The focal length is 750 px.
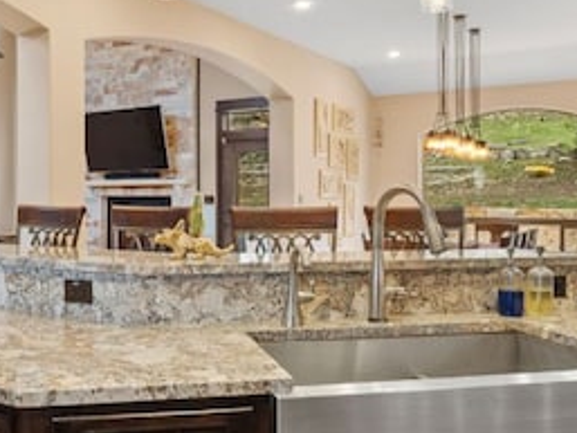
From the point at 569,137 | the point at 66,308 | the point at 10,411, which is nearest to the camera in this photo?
the point at 10,411

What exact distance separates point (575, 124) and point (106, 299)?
853cm

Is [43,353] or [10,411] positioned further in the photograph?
[43,353]

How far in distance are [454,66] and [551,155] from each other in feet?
5.55

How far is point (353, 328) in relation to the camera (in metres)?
2.03

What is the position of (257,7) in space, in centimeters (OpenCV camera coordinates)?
(-31, -195, 697)

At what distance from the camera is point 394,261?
2280mm

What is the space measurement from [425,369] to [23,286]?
122cm

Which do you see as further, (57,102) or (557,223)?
(557,223)

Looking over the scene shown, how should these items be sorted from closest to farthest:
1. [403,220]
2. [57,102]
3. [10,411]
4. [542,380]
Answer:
[10,411], [542,380], [403,220], [57,102]

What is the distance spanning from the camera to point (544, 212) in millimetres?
9651

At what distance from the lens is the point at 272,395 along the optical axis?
1.44 meters

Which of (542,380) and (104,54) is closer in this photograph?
(542,380)

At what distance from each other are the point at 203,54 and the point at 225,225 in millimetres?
2987

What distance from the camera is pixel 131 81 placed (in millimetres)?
10265

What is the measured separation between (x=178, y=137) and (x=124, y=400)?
873cm

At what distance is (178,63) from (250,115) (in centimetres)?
131

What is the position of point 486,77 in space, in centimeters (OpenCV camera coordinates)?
(244, -174, 951)

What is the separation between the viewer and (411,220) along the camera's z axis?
4.32 meters

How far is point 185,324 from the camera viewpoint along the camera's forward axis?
205 cm

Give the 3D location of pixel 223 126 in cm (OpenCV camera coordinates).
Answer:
(-86, -117, 967)

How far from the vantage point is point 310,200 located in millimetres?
8748

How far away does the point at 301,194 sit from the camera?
8529mm
